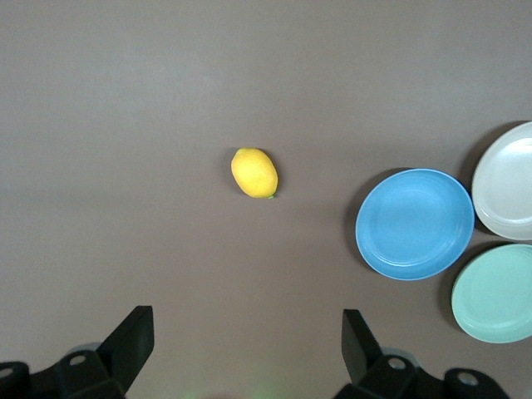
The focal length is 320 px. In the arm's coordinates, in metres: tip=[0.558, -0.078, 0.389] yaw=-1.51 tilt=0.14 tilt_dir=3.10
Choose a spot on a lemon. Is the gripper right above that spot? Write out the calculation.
Lemon: pixel (253, 170)
Spot straight below the gripper: (264, 192)
Offset right in the picture ≈ -0.015 m
Offset up in the picture ≈ 0.036 m
Picture right, in the arm's axes = (cos(yaw), sin(yaw)) = (cos(-1.51), sin(-1.51)) = (0.061, -0.998)
Picture up, in the arm's axes = (-sin(yaw), cos(yaw)) = (0.998, 0.061)
Move = offset right × picture right + offset up × picture up = -0.015 × (0.061, -0.998) + 0.036 × (0.998, 0.061) = (0.035, 0.017) m
Goal = tip + move = (0.558, -0.078) + (0.035, 0.017) = (0.593, -0.061) m
Length of the move = √(0.035² + 0.017²) = 0.039 m
Lined up (within 0.02 m)? 0.039 ≥ 0.02, so no
